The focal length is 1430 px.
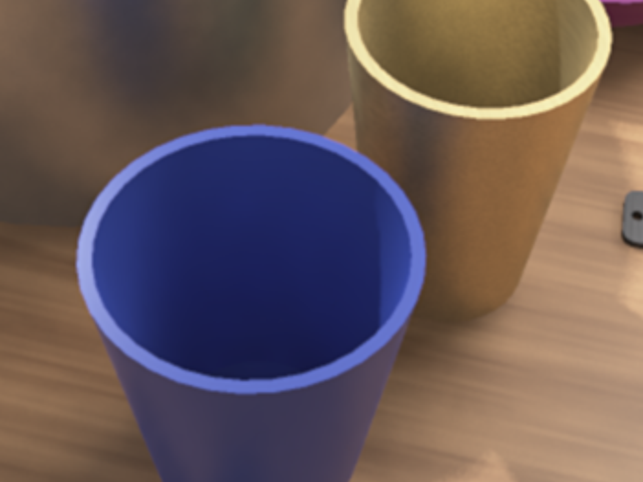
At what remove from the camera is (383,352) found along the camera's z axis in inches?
11.99

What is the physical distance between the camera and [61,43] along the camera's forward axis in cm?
36.7

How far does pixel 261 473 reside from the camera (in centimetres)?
32.7

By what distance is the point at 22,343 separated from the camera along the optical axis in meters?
0.397

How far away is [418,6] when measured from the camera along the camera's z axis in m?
0.378

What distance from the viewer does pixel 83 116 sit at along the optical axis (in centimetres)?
38.9

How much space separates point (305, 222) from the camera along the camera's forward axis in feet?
1.161

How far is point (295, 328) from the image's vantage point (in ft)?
1.243

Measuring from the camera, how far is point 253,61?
0.397 m
